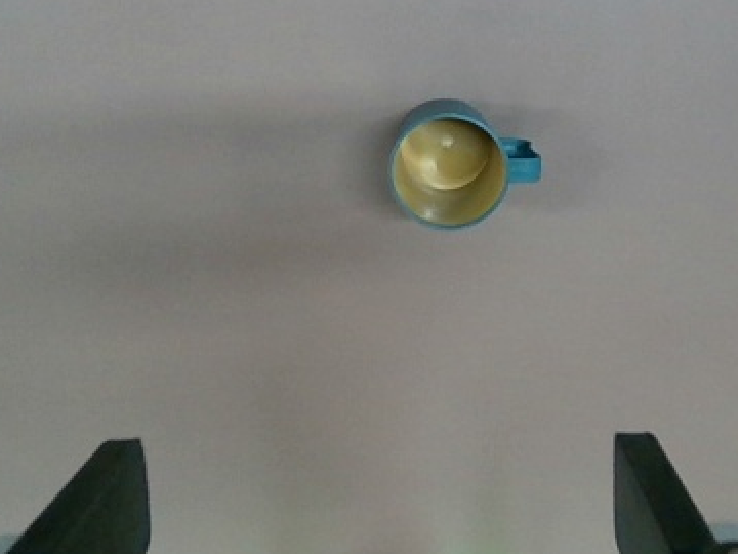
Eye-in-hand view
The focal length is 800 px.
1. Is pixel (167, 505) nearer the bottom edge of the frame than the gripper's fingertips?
Yes.
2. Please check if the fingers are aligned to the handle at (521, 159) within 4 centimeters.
No.
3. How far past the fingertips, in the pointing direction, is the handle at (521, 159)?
43.1 centimeters.
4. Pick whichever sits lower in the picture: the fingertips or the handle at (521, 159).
The fingertips.
